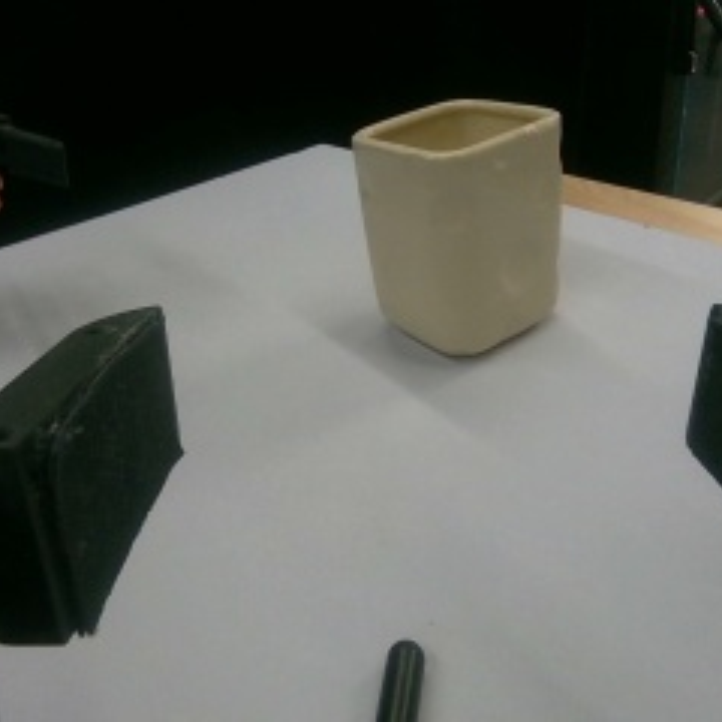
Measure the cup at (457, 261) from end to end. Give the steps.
True span ≈ 13.8 cm
Edges: (457, 100), (457, 356)
Apparent span = 356 − 100 = 256 px
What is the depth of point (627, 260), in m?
0.407
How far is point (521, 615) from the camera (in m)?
0.210
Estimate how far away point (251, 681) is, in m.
0.203
